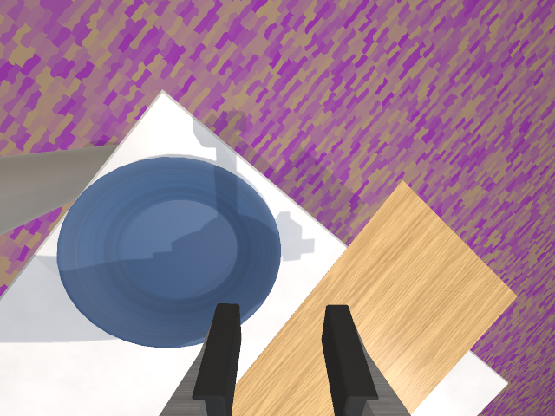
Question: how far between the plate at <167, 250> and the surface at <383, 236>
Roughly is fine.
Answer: About 8 inches

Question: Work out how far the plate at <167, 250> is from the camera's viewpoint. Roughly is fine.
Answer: About 8 inches

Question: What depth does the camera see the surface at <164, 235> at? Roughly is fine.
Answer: About 8 inches

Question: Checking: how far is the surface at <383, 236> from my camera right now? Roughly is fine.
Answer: About 10 inches

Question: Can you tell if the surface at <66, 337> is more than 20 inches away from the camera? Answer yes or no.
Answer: No

